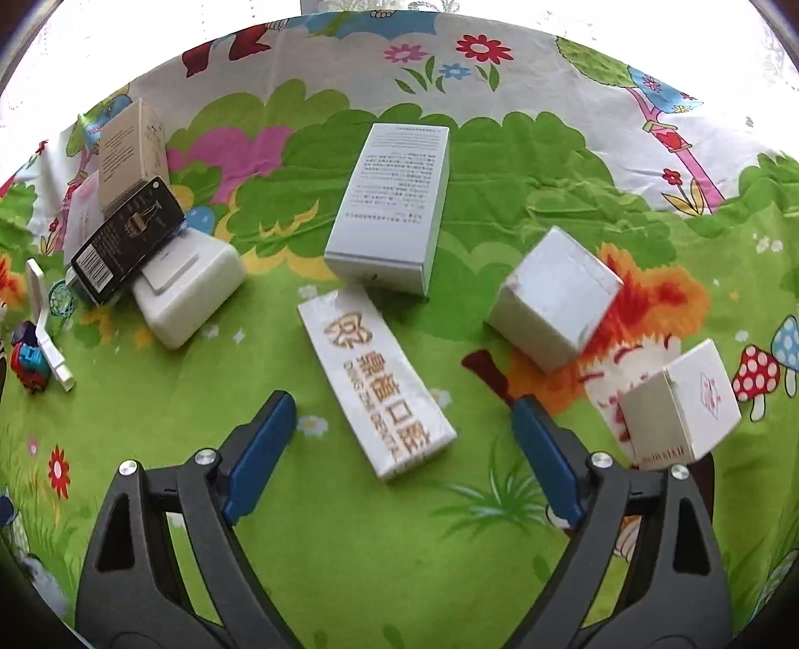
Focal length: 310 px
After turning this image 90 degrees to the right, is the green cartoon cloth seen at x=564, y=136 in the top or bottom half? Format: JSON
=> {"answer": "bottom"}
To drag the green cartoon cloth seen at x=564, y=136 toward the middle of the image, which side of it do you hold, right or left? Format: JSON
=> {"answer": "left"}
